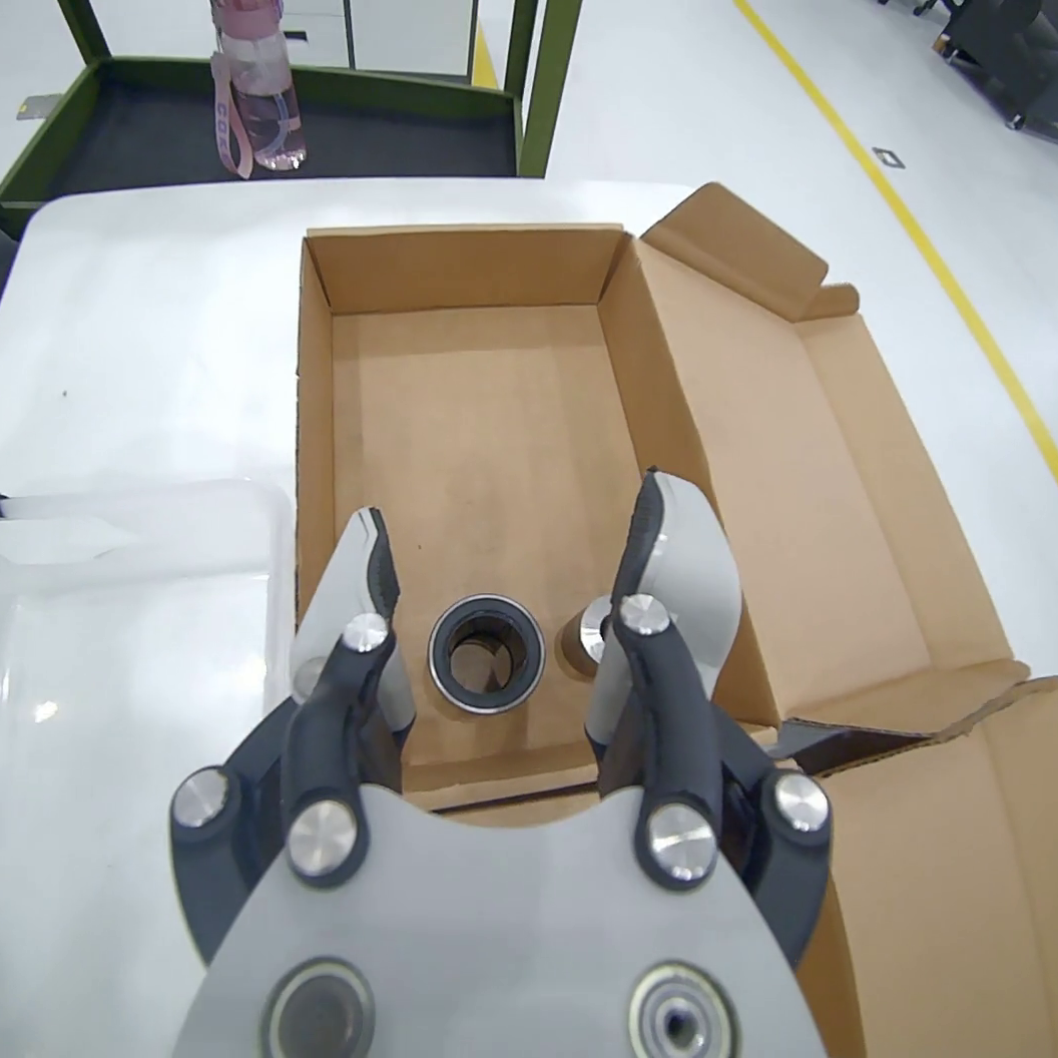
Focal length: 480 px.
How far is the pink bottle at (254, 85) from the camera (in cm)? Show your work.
Actual size ≈ 10.1 cm
Edges: (214, 92), (293, 79)
Apparent size = √((293 − 214)² + (92 − 79)²) = 80 px
Depth = focal length × actual size / apparent size = 480 × 10.1 / 80 = 60.6 cm
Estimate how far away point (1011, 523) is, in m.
1.140
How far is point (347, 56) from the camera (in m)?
1.382
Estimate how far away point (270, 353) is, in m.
0.333
